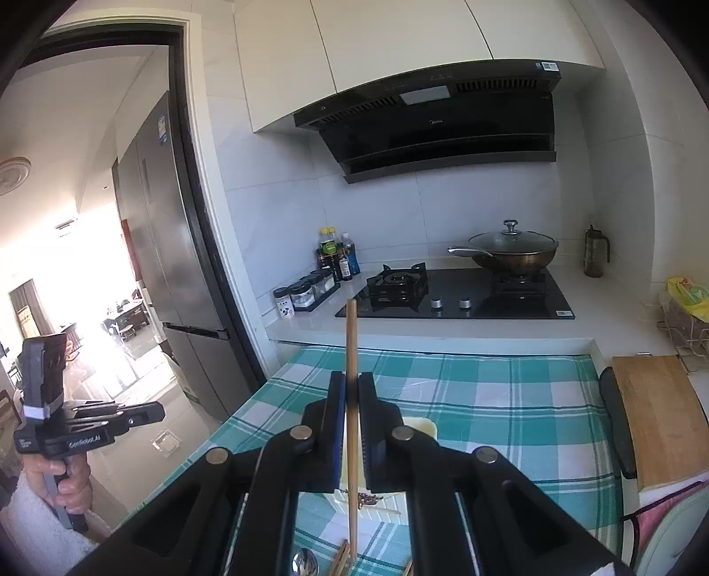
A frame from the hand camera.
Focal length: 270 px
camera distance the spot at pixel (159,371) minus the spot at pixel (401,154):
2307 mm
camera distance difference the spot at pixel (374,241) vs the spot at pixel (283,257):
205 mm
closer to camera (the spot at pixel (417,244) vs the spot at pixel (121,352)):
the spot at pixel (417,244)
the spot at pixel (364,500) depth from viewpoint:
284 mm
